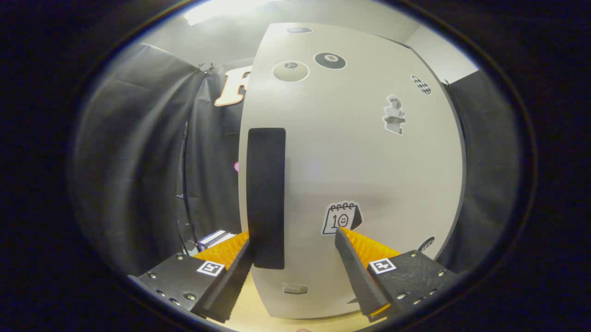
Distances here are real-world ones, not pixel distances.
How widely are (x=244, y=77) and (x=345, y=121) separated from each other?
0.755m

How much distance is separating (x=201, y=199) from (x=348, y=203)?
0.714 meters

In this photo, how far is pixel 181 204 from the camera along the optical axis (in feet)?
1.992

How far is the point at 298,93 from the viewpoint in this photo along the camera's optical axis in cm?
14.7

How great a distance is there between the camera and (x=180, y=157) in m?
0.597

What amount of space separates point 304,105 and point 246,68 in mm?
781

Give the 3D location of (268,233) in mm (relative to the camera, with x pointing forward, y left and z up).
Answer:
(120, 26, -62)

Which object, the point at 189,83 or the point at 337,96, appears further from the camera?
the point at 189,83

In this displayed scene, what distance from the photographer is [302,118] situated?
148 millimetres

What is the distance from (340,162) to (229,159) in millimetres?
585

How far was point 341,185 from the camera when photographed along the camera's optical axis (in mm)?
153

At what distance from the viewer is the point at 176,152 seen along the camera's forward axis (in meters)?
0.566

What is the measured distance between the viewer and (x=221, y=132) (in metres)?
0.616

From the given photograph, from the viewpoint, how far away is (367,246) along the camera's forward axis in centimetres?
10.4

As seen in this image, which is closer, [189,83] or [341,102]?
[341,102]

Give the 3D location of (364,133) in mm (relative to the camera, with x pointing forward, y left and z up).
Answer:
(153, -74, 50)

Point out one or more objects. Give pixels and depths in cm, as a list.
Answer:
- door [365,166]: 15.4 cm
- dark handle [265,194]: 11.9 cm

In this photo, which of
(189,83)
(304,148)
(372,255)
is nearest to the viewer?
(372,255)
